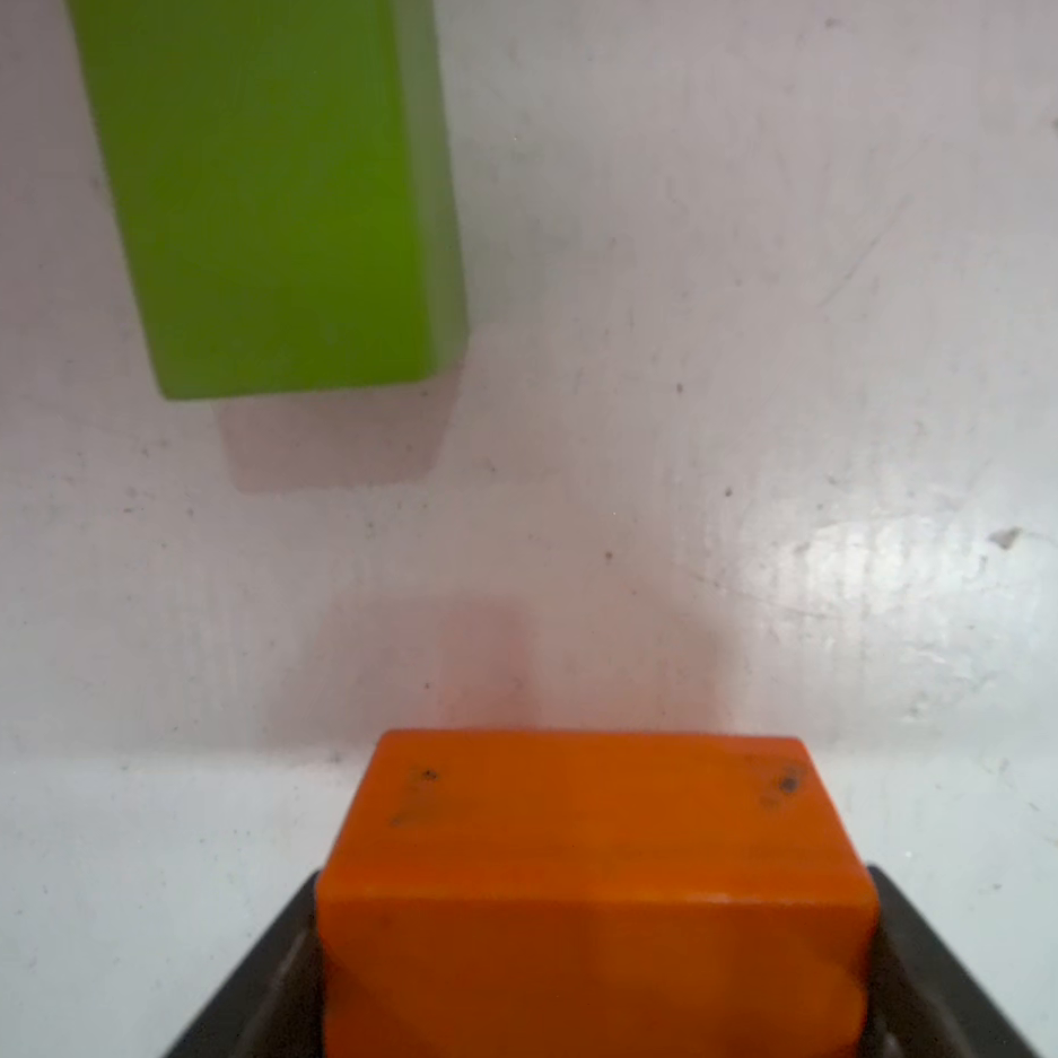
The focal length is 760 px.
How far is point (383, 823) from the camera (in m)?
0.089
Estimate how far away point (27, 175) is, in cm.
9.8
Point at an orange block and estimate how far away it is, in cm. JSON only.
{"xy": [599, 910], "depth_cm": 8.0}
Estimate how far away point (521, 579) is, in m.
0.116
